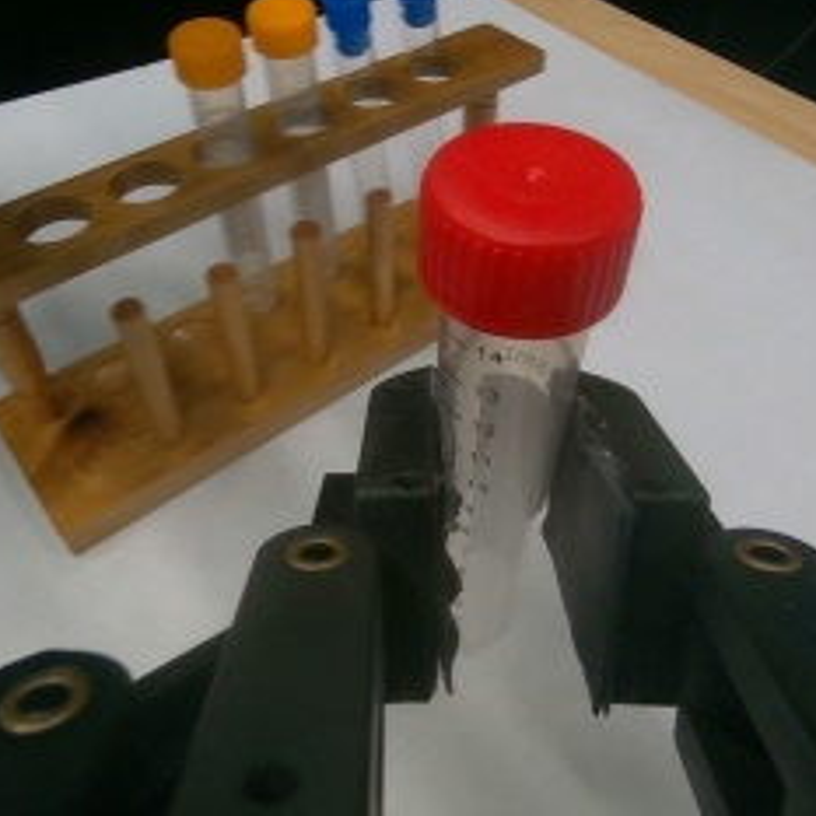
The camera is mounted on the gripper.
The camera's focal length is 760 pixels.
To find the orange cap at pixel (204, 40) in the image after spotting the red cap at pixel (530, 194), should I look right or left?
left

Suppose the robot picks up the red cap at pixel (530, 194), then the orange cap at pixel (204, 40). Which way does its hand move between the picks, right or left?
left

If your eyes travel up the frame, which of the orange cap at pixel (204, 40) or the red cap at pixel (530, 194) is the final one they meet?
the orange cap

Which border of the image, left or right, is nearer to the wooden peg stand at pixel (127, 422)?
left

